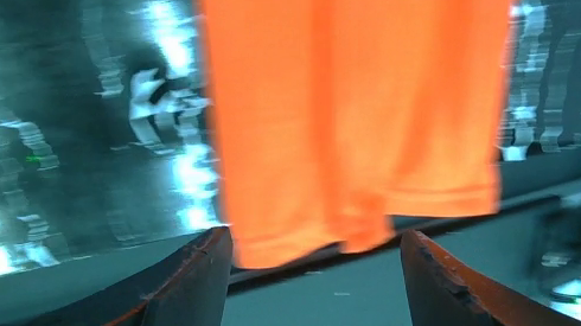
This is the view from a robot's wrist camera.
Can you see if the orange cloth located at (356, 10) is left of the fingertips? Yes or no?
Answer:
no
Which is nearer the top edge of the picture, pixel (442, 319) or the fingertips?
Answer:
the fingertips
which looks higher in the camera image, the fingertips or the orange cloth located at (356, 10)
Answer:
the orange cloth located at (356, 10)
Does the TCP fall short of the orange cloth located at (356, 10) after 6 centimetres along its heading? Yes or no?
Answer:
yes
